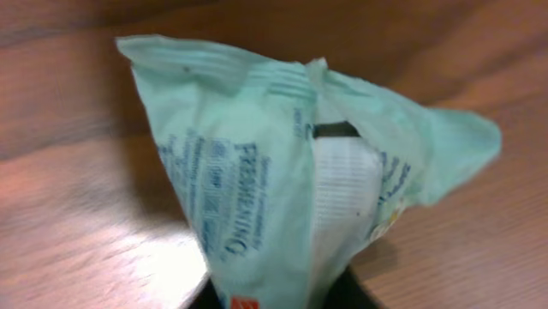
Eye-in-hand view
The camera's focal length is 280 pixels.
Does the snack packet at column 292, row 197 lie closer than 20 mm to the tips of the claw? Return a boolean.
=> False
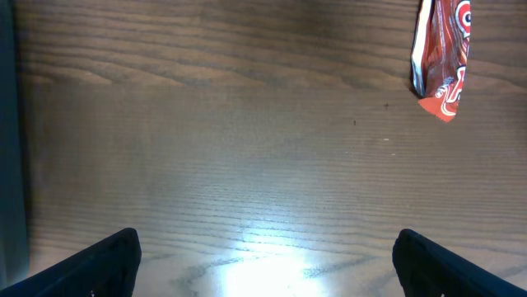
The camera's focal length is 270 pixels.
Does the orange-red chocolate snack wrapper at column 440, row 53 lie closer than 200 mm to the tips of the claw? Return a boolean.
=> False
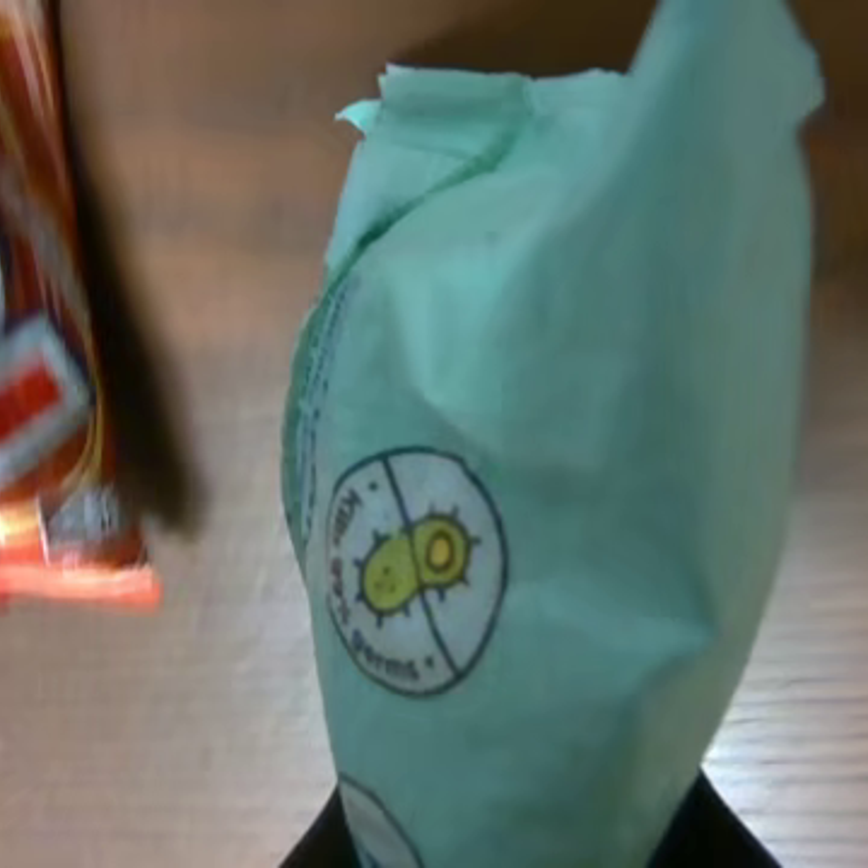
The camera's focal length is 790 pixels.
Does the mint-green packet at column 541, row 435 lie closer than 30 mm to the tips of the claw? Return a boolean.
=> False
